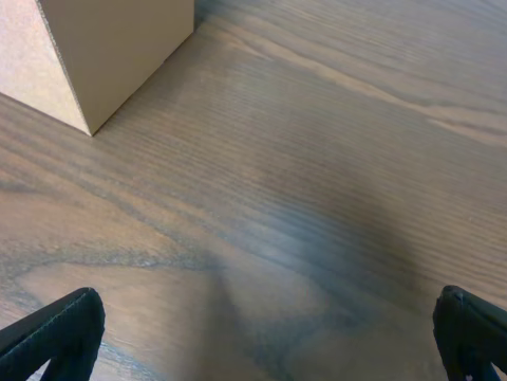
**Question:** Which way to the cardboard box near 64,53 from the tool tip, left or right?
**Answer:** left

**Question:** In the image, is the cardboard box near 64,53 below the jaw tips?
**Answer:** no

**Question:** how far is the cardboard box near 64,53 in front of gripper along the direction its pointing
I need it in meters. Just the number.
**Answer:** 0.113

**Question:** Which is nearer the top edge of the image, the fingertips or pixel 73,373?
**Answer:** the fingertips

